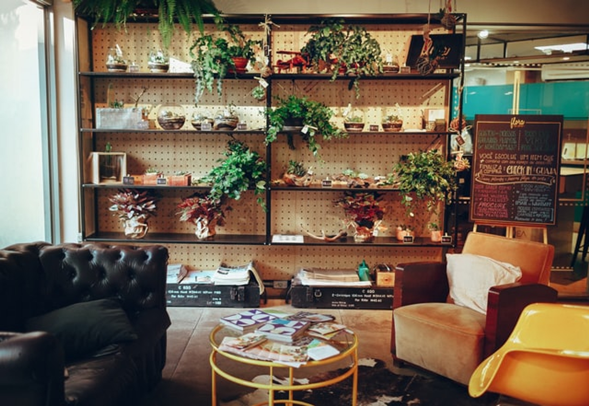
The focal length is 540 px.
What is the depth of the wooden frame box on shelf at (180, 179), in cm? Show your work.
Edges: (166, 180), (191, 179)
Physical size ≈ 20.7 cm
Size in the image = √((191 − 166)² + (180 − 179)²) = 25 px
Depth = focal length × physical size / size in the image = 540 × 20.7 / 25 = 447.1 cm
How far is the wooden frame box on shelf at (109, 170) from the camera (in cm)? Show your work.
Edges: (86, 169), (126, 169)
Physical size ≈ 35.9 cm
Size in the image = 126 − 86 = 40 px
Depth = focal length × physical size / size in the image = 540 × 35.9 / 40 = 484.6 cm
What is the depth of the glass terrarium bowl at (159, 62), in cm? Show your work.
Edges: (159, 50), (159, 72)
Physical size ≈ 19.1 cm
Size in the image = 72 − 50 = 22 px
Depth = focal length × physical size / size in the image = 540 × 19.1 / 22 = 468.8 cm
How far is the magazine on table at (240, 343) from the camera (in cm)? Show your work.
Edges: (219, 346), (266, 338)
Physical size ≈ 22.1 cm
Size in the image = √((266 − 219)² + (346 − 338)²) = 48 px
Depth = focal length × physical size / size in the image = 540 × 22.1 / 48 = 248.6 cm
